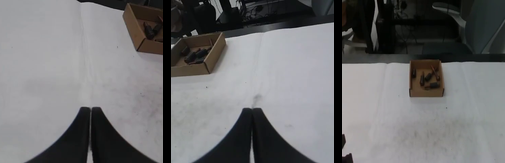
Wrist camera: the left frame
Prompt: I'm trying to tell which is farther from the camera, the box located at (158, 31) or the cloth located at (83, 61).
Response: box

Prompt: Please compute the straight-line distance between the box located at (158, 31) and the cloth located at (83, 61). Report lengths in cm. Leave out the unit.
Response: 26.0

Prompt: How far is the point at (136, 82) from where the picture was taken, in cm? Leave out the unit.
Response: 33.0

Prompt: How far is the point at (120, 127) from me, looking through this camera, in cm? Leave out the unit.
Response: 26.1

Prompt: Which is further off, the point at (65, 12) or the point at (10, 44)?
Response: point at (65, 12)

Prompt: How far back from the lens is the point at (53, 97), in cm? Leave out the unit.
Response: 26.8

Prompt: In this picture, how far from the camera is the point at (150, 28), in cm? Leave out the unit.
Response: 44.9

